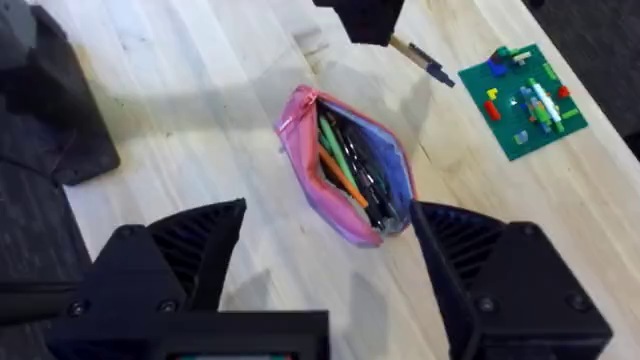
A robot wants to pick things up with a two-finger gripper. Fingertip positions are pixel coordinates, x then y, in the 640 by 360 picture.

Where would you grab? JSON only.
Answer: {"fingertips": [[529, 129], [554, 95]]}

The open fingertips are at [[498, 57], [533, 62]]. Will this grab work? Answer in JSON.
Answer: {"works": false, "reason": "finger_hits_object"}

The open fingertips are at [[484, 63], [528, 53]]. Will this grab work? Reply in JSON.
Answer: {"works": true}

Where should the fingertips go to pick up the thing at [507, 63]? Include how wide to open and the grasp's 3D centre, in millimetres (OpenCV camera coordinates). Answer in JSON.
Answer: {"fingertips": [[485, 64], [514, 44]], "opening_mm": 71, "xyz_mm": [284, -194, 590]}

